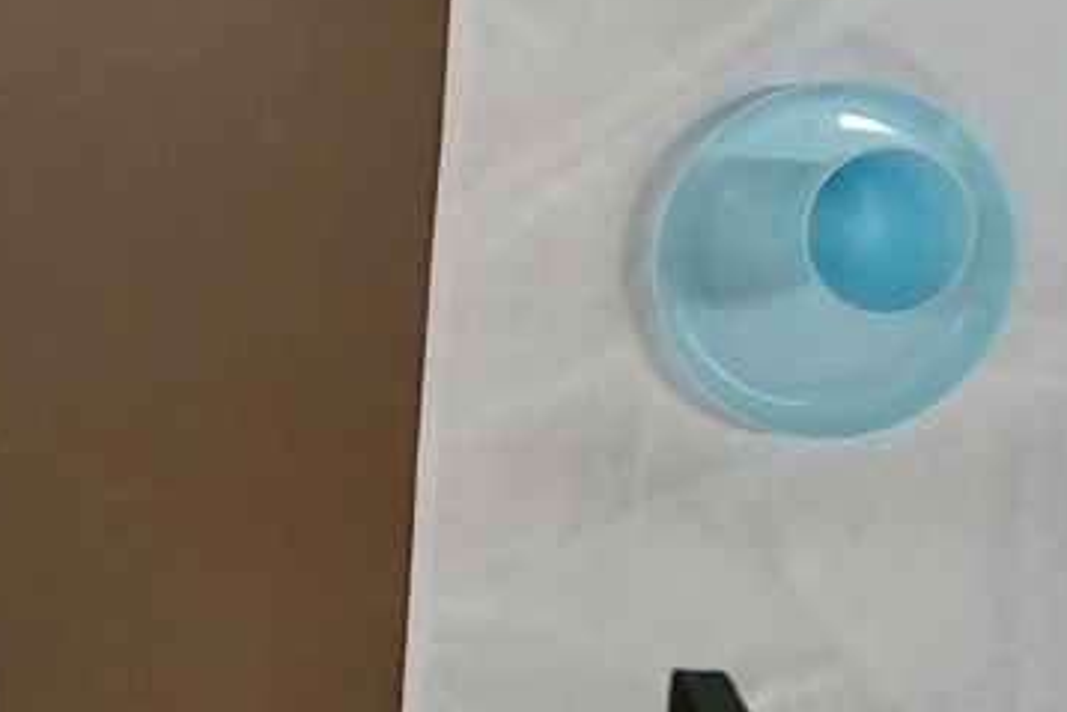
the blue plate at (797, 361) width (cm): 18.3
